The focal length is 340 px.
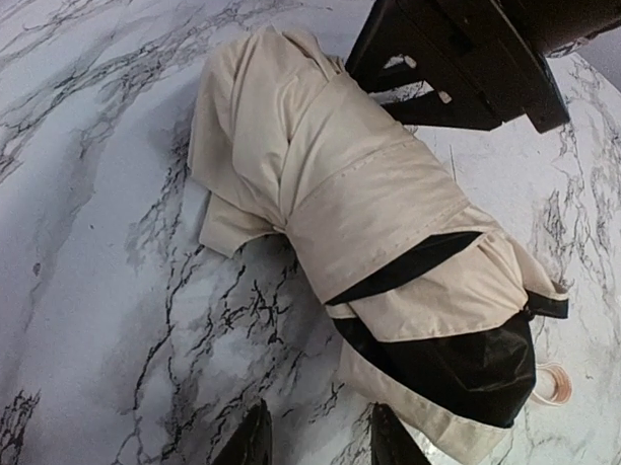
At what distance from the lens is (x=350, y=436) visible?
0.116m

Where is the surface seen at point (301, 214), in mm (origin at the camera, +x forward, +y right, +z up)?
(101, -3, 5)

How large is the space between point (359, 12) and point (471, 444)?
278 mm

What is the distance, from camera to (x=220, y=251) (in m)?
0.136

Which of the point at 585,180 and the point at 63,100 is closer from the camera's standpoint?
the point at 63,100

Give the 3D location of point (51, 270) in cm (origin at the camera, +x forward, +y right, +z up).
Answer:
(12.2, -11.5, -1.6)

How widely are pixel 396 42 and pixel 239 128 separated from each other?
62 millimetres

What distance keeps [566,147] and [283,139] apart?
238 millimetres

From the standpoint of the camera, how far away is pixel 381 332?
0.286 ft

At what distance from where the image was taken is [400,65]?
0.164m

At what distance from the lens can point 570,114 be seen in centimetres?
23.2

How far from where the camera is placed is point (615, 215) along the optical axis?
0.634 ft

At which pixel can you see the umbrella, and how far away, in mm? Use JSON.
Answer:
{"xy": [383, 226], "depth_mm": 90}

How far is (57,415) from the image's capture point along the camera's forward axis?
0.099 metres

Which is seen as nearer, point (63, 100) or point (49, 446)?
point (49, 446)

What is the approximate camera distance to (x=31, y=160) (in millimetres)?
140

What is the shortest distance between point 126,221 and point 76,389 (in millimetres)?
75

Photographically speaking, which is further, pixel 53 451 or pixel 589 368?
pixel 589 368
